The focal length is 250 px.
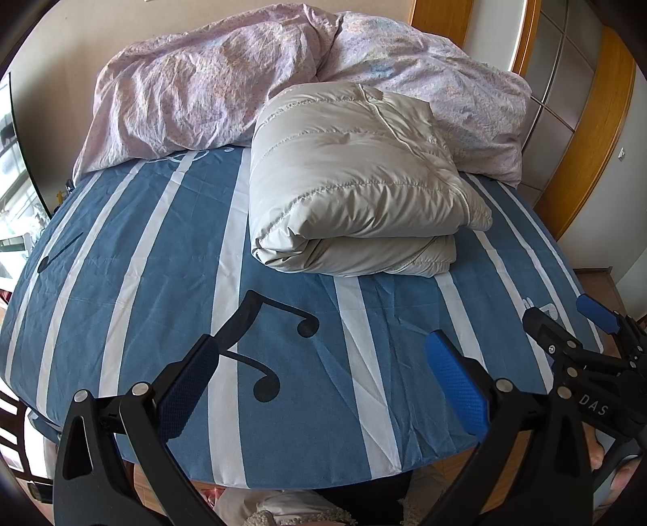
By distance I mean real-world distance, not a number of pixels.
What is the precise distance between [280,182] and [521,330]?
36.3cm

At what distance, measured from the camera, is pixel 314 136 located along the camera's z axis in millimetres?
232

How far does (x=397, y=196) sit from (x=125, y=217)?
40.2cm

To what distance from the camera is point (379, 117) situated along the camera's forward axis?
0.286m

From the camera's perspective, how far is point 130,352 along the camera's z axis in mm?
192

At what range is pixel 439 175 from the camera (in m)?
0.250

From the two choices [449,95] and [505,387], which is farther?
[449,95]

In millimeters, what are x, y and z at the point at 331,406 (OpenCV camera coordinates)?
(8, 128, 196)

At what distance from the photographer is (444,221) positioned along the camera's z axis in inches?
9.06

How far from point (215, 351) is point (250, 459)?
13.8 cm

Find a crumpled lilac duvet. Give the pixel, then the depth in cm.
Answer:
[243, 81], 36.7 cm

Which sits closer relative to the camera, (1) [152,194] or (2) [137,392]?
(2) [137,392]

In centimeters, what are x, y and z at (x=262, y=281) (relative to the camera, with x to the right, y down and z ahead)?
(-6.6, 2.0, 27.1)

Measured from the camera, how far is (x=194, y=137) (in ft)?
1.361

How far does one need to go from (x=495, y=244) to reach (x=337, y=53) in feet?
1.652

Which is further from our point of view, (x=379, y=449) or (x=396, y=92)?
(x=396, y=92)

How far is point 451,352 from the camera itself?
8.5cm

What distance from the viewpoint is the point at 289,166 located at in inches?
8.41
